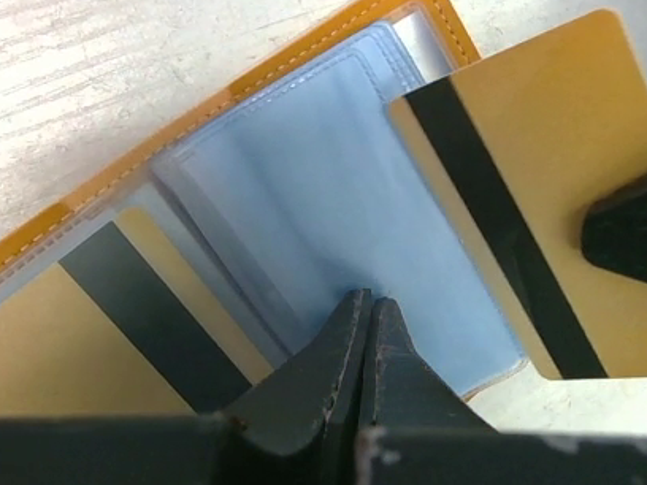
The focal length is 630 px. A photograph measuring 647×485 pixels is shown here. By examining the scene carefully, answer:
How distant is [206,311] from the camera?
5.38 inches

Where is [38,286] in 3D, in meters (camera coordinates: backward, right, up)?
(-0.124, -0.053, -0.008)

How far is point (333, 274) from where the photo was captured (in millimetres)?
148

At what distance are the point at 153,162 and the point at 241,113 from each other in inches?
0.84

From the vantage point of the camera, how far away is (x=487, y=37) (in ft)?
0.527

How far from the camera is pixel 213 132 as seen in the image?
0.446 ft

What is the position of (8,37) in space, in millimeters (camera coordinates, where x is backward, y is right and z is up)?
(-126, -60, 40)

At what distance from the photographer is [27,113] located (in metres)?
0.129

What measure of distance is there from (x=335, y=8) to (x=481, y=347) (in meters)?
0.092

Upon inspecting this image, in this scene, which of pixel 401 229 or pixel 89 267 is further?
pixel 401 229

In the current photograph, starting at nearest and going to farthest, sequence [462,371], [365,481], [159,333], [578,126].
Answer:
[365,481], [578,126], [159,333], [462,371]

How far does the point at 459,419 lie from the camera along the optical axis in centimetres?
7.6

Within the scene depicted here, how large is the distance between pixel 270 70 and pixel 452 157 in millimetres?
46

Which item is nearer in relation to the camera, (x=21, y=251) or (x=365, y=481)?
(x=365, y=481)

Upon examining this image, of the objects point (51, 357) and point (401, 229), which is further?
point (401, 229)

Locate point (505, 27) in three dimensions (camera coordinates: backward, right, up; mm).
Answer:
(-162, 48, 57)

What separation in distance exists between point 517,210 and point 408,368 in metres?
0.052

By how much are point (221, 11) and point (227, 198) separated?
41mm

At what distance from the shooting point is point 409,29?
0.502ft

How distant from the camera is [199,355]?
5.37 inches

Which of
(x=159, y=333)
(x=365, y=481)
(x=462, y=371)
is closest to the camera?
(x=365, y=481)

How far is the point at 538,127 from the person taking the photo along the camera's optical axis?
11.7cm

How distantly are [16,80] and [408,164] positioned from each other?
83 millimetres
